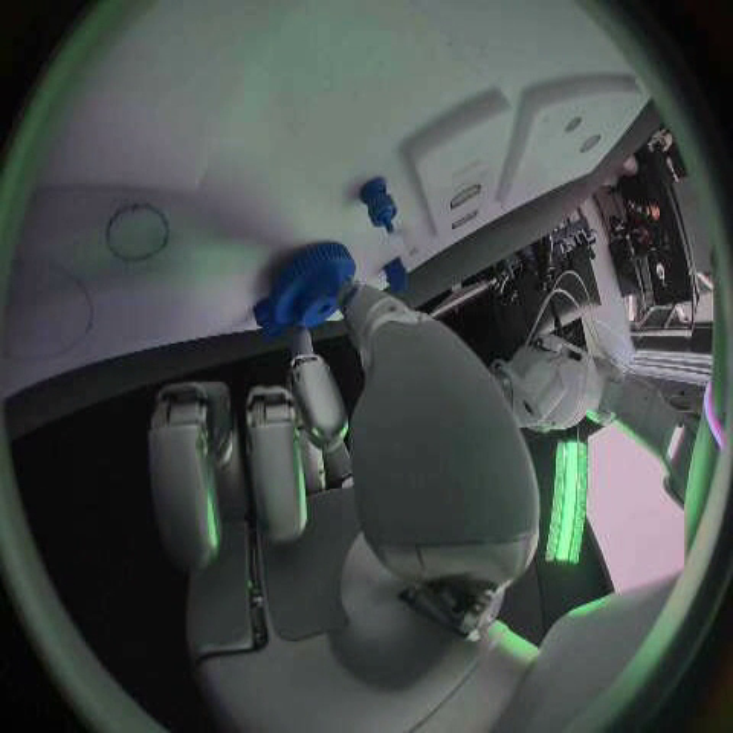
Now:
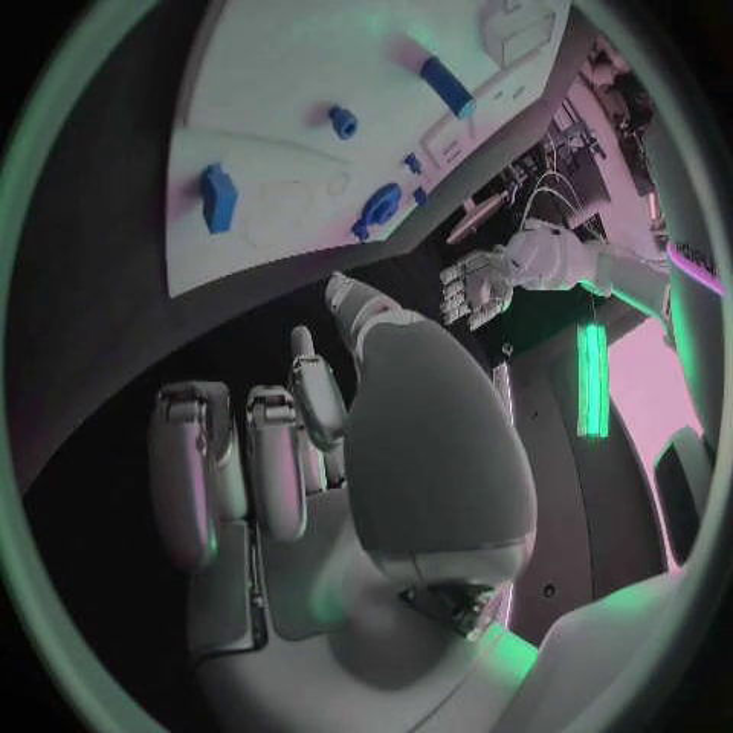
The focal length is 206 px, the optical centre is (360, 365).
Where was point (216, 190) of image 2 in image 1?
moved
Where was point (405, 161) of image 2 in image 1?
[360, 193]
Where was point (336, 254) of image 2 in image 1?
[247, 337]
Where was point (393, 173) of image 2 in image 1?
[327, 216]
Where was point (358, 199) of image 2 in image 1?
[238, 264]
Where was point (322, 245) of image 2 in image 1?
[194, 335]
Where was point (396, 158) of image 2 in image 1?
[327, 173]
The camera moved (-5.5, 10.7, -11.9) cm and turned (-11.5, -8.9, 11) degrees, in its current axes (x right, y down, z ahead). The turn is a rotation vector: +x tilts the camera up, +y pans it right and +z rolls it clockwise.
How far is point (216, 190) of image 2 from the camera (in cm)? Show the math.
Same point in image 1: it moved, so can't triangulate
Depth ≈ 6.9 cm
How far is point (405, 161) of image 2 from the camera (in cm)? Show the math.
Same point in image 1: (360, 193)
Lens distortion: too large to triangulate
Depth ≈ 19.0 cm
